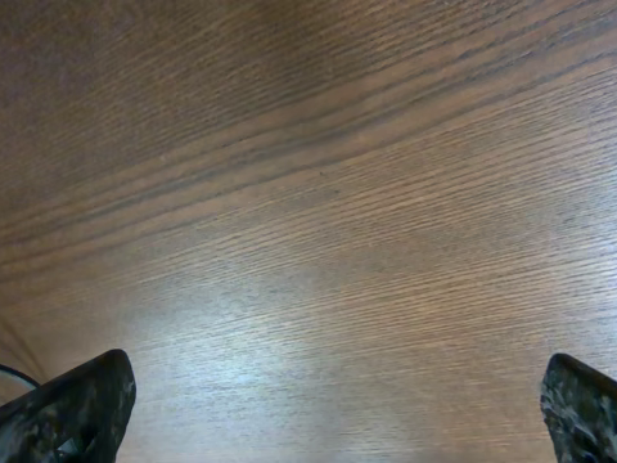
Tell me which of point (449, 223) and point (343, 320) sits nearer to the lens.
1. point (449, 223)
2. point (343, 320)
1.
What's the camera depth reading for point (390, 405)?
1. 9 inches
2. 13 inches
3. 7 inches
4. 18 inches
1.
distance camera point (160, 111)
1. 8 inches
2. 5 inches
1.
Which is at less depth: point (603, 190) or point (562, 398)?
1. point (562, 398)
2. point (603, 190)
1.
